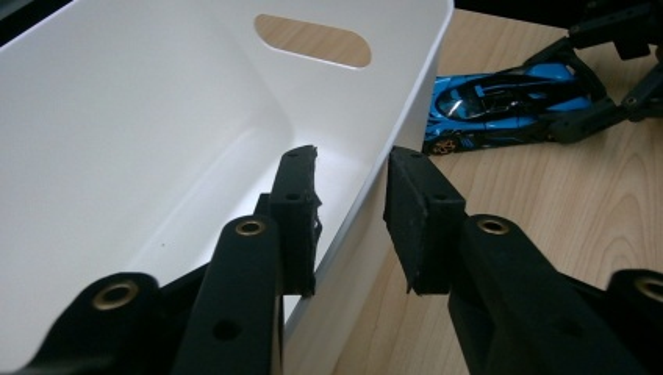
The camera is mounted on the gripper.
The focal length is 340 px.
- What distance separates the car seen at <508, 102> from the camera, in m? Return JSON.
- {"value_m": 0.264}
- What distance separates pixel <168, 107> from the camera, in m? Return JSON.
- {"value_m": 0.233}
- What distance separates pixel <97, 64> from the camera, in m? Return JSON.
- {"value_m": 0.192}
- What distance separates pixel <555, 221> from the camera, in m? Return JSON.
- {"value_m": 0.235}
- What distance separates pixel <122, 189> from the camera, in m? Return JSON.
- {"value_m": 0.221}
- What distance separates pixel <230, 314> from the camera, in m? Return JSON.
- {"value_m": 0.053}
